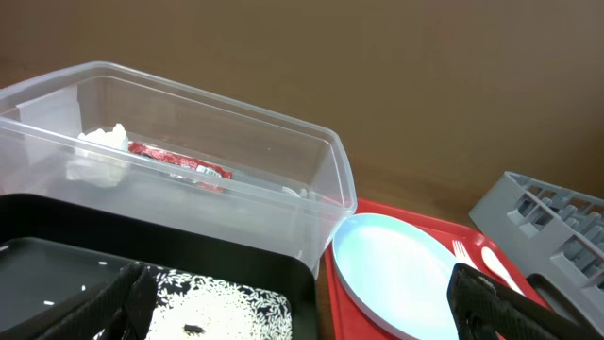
how far is the plate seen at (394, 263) in front of gripper along the direction its pointing
Report lengths in cm.
21.8 cm
Determine if the fork is positioned left of the end effector.
No
Estimate how much forward motion is left before the fingertips come level with the fork. Report lengths in cm.
27.4 cm
On which side, left or right, of the fingers is the plate?
Right
